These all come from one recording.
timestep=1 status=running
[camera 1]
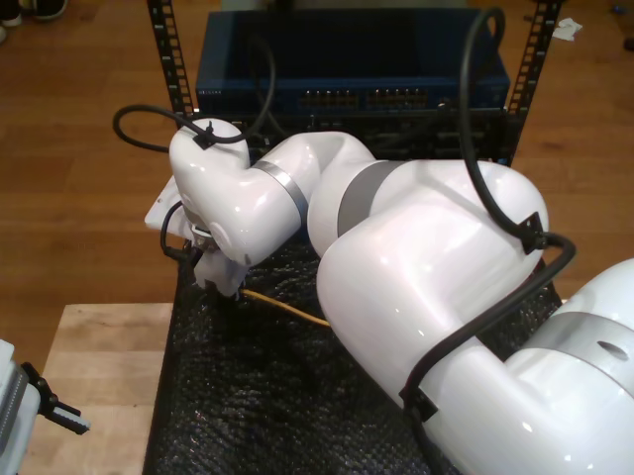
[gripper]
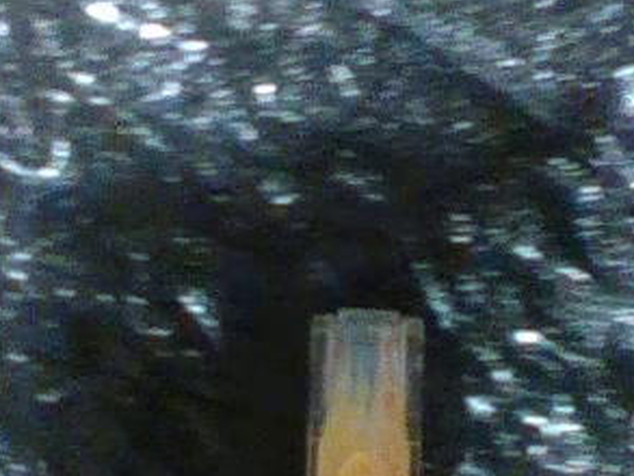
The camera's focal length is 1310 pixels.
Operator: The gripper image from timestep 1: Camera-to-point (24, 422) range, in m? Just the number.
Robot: 0.144
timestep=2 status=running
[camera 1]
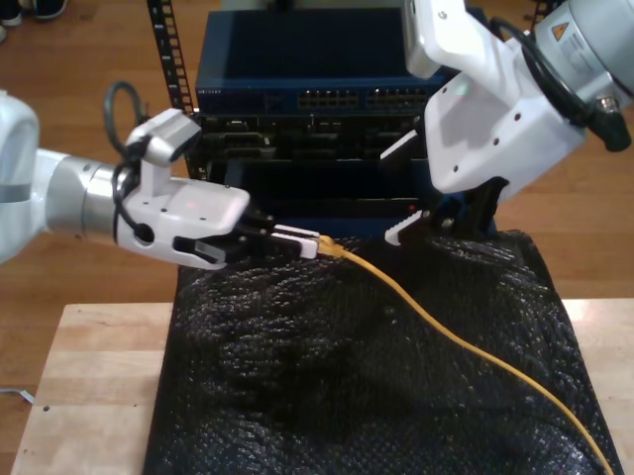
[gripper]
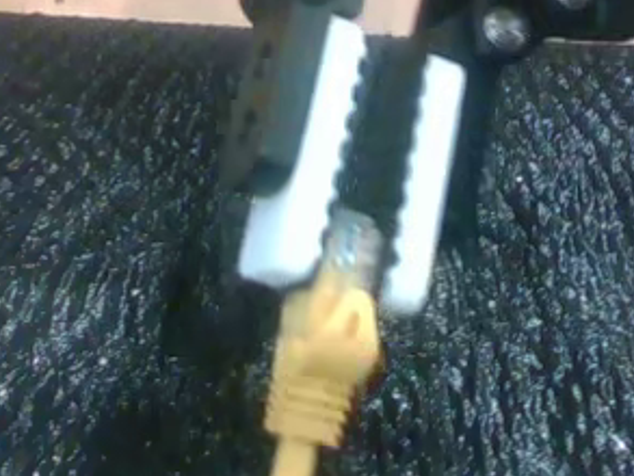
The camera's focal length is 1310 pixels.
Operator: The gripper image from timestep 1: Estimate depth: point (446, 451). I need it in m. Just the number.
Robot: 0.151
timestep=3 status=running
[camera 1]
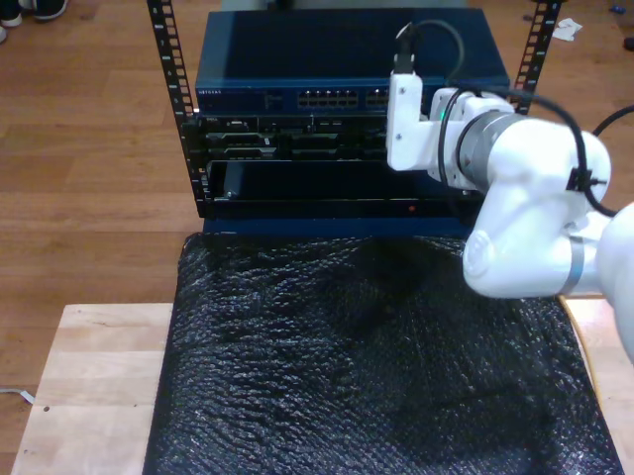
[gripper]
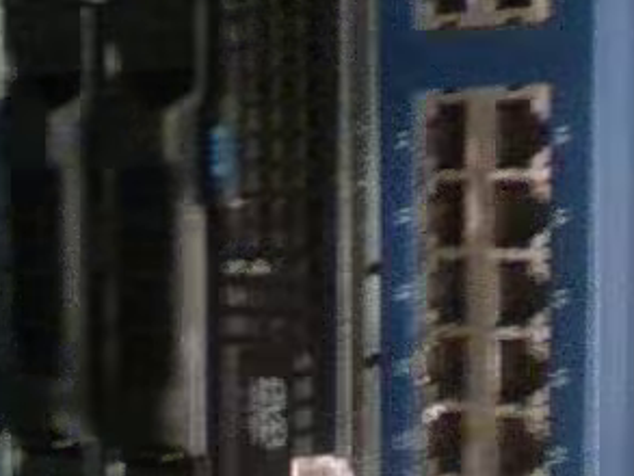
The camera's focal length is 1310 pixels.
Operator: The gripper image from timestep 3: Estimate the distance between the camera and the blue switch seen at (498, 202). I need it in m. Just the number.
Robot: 0.235
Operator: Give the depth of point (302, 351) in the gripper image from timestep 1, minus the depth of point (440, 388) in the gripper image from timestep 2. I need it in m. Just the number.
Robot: -0.345
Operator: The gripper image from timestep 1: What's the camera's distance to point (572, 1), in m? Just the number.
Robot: 0.140
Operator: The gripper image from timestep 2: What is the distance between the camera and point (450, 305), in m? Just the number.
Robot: 0.499
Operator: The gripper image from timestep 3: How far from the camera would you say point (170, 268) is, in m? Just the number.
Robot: 0.259
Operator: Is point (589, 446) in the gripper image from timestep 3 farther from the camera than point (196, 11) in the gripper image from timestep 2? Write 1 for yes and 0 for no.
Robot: 0
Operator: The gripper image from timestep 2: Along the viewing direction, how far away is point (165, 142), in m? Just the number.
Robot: 0.506
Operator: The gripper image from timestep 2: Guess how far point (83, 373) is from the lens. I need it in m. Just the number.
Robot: 0.478
